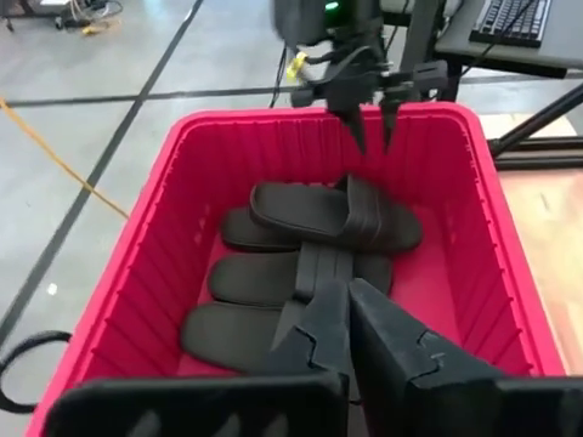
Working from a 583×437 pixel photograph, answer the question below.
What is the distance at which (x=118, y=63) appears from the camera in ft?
10.621

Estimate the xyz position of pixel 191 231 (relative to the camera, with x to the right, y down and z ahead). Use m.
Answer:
(-0.150, 0.019, 0.598)

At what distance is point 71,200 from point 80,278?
57.5 centimetres

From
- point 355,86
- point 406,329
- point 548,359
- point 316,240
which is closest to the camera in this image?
point 406,329

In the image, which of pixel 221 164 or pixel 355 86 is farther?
pixel 221 164

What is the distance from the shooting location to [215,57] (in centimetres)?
308.6

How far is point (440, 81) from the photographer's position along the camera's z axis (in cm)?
41.3

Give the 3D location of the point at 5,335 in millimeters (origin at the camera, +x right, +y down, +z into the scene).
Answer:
(-1195, 491, 1678)

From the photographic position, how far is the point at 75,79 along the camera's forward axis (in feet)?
10.345

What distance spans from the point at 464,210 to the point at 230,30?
335.4 cm

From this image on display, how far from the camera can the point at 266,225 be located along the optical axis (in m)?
0.581

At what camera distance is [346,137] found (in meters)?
0.597

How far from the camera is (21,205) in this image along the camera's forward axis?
2.228 metres

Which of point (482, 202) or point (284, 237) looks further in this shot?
point (284, 237)

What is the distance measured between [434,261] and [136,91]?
2836 mm

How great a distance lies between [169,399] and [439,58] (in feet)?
3.577

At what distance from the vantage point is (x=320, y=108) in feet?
1.919
